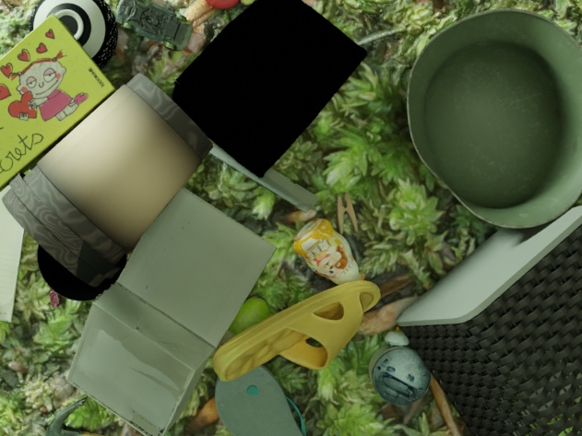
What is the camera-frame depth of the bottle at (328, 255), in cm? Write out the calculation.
Opposite edges: (308, 222), (361, 279)
True size parallel to the image plane ≈ 10.9 cm
Size in pixels = sqrt((361 - 308)^2 + (279 - 222)^2) = 78 px
Focal length ≈ 850 px
Distance from the camera = focal length * true size / size in pixels = 850 * 10.9 / 78 = 118.8 cm
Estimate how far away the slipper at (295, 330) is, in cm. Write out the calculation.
Opposite edges: (215, 373), (380, 292)
True size parallel to the image plane ≈ 24.7 cm
Size in pixels = sqrt((380 - 215)^2 + (373 - 292)^2) = 184 px
Distance from the camera = focal length * true size / size in pixels = 850 * 24.7 / 184 = 114.1 cm
